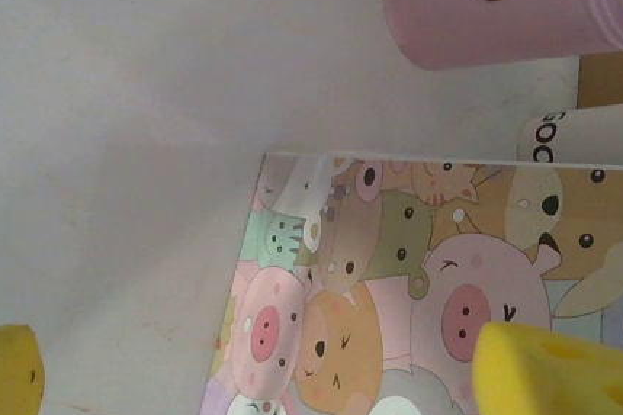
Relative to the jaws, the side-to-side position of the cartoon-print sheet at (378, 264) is 0.054m right.
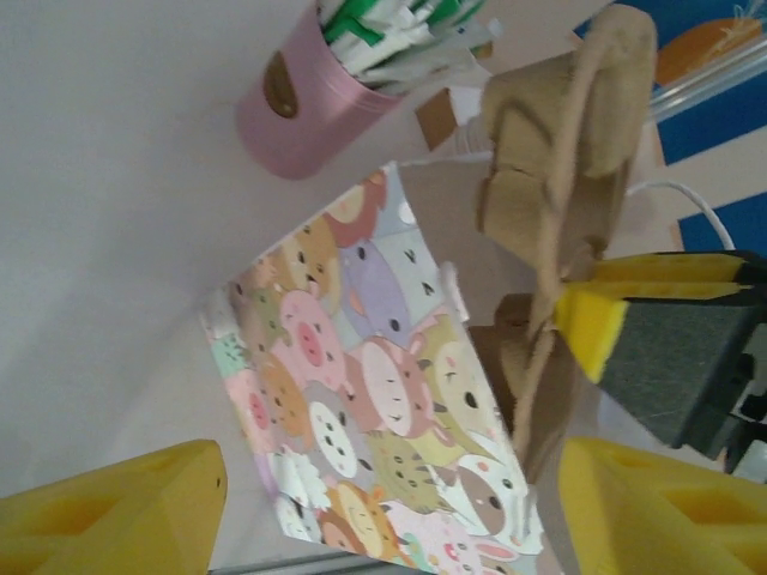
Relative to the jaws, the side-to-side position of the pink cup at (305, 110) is 0.071m left.
